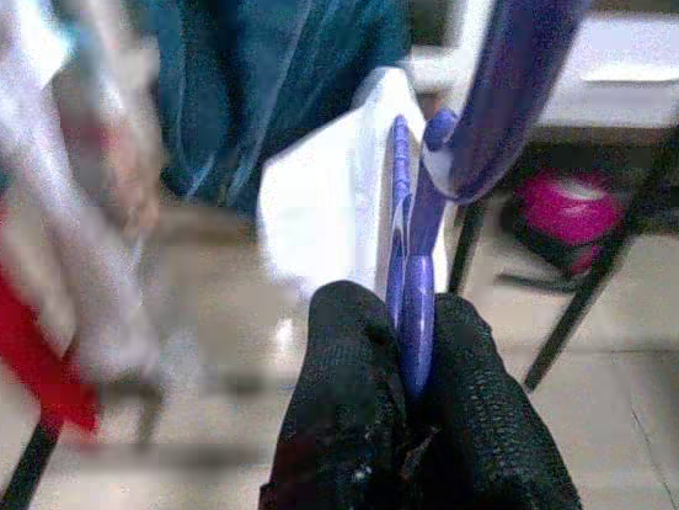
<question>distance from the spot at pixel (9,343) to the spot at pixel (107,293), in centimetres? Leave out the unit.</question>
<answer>14.2</answer>
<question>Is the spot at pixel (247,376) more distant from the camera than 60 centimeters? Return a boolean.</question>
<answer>True</answer>
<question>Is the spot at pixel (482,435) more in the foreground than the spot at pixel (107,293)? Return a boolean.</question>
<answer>True</answer>
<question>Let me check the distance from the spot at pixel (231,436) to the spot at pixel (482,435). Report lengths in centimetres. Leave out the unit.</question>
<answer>85.6</answer>
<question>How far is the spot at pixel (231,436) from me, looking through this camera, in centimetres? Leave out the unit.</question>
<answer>84.1</answer>
